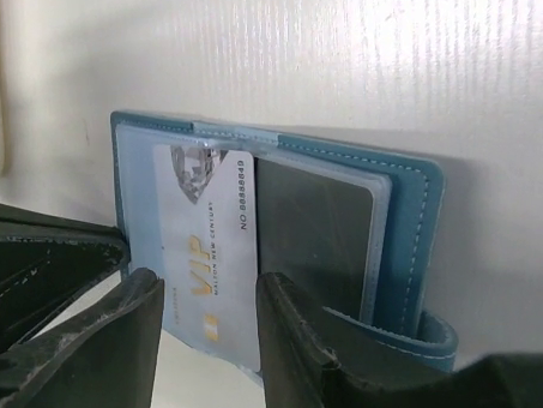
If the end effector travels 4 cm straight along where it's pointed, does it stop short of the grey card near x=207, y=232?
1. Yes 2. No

2. No

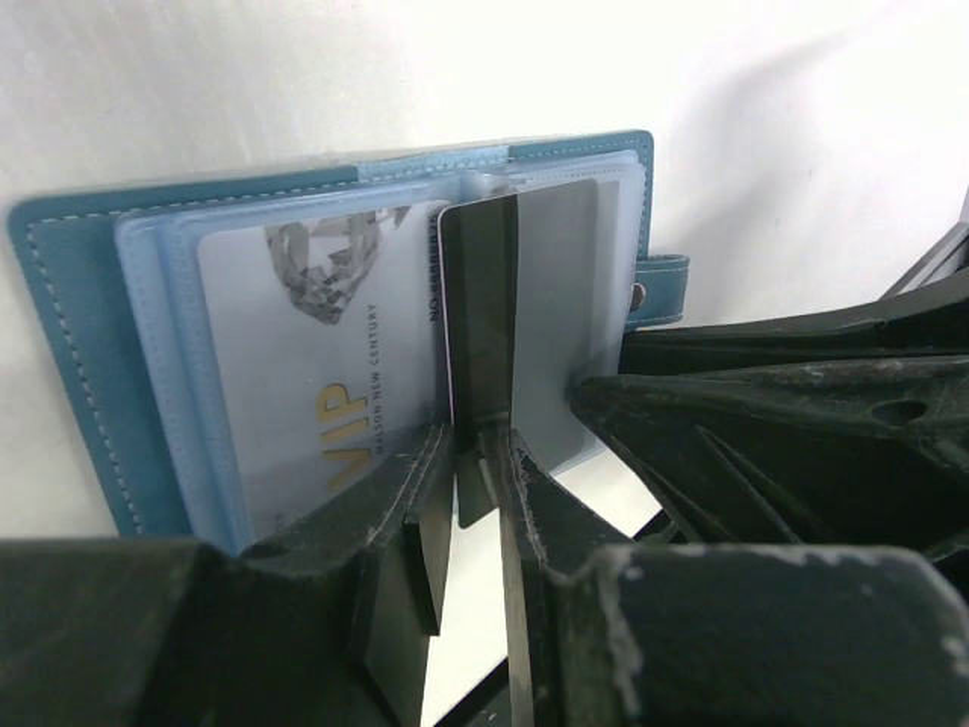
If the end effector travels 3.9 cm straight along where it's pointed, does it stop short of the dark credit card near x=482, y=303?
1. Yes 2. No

2. No

